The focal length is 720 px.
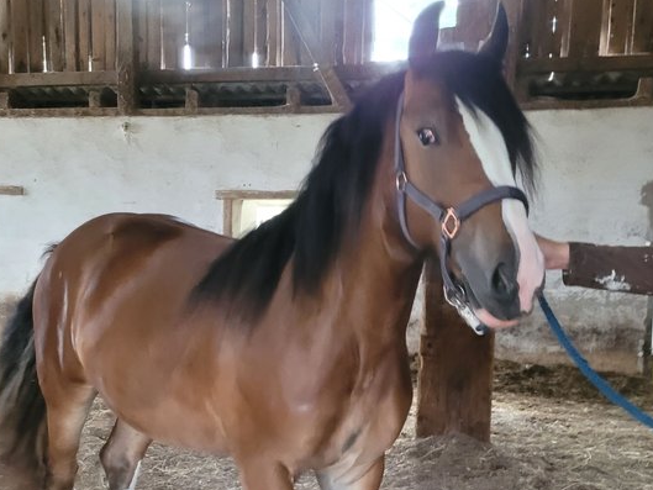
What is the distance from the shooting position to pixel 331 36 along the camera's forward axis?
7.82 metres

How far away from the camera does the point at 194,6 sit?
327 inches

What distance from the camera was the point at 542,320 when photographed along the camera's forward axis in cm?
718

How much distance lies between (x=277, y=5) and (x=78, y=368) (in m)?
6.39

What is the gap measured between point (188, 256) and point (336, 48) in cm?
587

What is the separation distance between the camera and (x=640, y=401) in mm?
5911

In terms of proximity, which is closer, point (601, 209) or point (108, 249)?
point (108, 249)

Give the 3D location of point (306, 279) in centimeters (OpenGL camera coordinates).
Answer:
(-5, -9, -169)

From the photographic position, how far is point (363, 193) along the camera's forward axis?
64.4 inches

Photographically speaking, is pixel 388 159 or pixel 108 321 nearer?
pixel 388 159

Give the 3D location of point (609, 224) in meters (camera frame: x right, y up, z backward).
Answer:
(2.74, 0.16, -7.20)

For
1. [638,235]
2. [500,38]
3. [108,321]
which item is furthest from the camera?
[638,235]

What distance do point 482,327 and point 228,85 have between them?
7.24m

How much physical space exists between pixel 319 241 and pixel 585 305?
6.11 metres

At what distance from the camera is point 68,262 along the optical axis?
8.49 ft

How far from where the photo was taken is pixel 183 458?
13.2 feet

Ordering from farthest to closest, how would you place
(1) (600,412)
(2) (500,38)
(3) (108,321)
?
(1) (600,412)
(3) (108,321)
(2) (500,38)

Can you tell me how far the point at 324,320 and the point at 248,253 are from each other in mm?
360

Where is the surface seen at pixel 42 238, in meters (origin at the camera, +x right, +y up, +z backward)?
(-3.24, 0.03, -8.30)

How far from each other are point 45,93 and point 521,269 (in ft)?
27.8

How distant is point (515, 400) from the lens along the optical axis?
591 centimetres

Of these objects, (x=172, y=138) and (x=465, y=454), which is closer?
(x=465, y=454)

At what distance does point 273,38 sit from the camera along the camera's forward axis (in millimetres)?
8126
